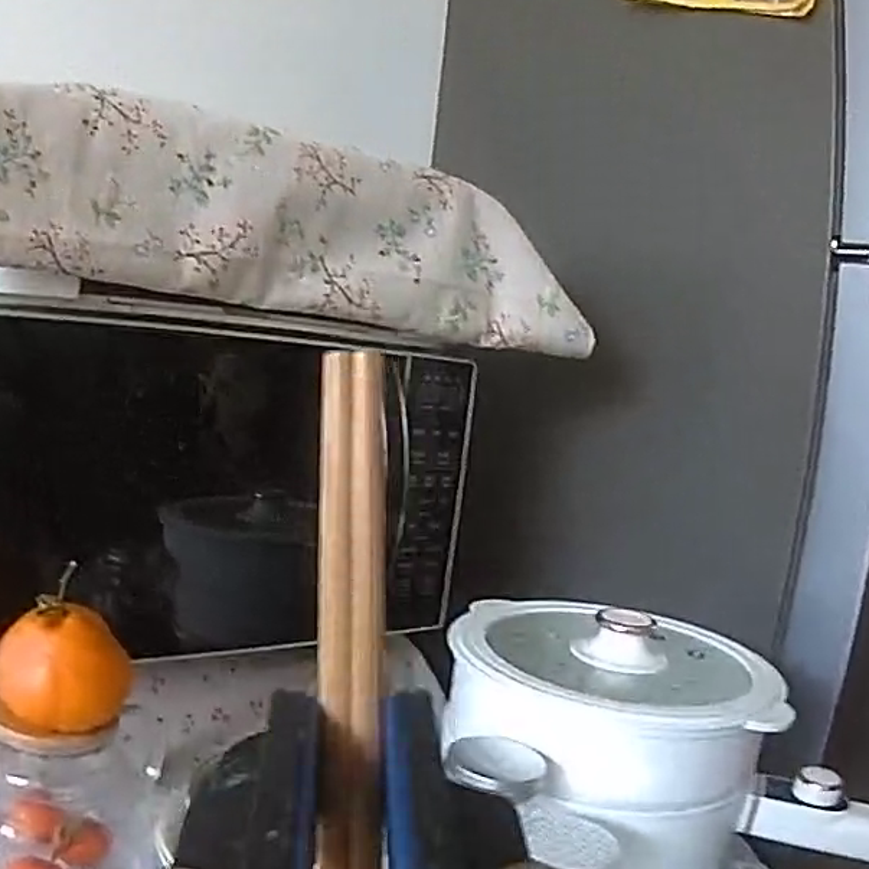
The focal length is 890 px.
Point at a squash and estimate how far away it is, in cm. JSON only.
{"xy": [62, 672], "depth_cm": 46.0}
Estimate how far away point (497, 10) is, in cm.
96.1
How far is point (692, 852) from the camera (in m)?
0.499
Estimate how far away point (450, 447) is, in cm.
75.5
